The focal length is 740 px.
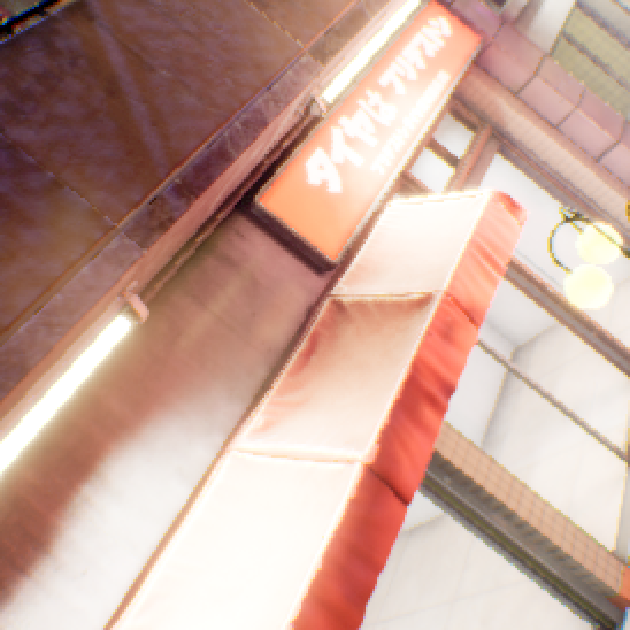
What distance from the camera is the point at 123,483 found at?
3.92 m

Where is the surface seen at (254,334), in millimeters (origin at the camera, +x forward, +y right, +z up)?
(4731, -397, -101)

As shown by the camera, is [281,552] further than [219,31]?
No

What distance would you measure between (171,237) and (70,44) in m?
1.13

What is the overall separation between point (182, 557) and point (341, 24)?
3514mm

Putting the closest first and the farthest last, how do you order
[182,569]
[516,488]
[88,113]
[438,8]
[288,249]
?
[88,113]
[182,569]
[288,249]
[516,488]
[438,8]

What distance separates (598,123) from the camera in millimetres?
7929

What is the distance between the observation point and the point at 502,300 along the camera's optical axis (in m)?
10.3

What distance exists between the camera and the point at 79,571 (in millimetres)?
3641

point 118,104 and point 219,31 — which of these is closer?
point 118,104

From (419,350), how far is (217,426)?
124cm

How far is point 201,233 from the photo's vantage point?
476 cm

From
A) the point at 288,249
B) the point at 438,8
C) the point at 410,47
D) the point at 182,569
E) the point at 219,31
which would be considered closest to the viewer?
the point at 182,569

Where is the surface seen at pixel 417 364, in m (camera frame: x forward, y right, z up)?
(4.21, 0.57, -0.26)

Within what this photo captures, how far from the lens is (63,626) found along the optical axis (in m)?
3.51

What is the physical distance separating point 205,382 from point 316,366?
70cm

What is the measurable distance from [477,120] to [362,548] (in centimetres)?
583

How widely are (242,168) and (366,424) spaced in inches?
68.1

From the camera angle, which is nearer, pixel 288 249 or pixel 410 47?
pixel 288 249

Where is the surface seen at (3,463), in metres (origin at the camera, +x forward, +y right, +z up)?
(3.09, -1.29, -0.60)

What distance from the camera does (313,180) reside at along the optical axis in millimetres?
5532

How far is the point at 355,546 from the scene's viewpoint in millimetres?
3537

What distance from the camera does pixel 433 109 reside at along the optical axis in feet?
22.1
